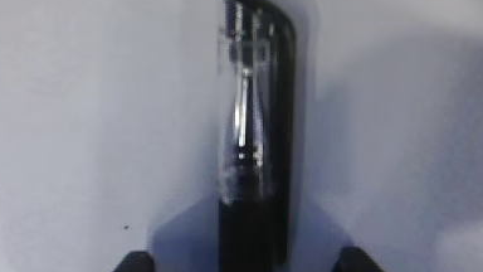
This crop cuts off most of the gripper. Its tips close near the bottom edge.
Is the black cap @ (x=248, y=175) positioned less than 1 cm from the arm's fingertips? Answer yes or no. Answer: No
